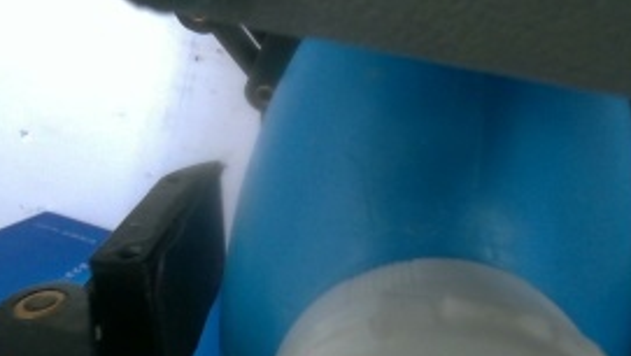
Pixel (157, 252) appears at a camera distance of 78 mm.
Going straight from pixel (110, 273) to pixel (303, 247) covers 29 mm.
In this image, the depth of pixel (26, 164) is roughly 391 mm.
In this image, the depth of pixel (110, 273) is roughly 76 mm.
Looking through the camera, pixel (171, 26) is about 352 mm away.
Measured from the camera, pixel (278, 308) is 76 mm away.
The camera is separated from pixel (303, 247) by 74 mm.
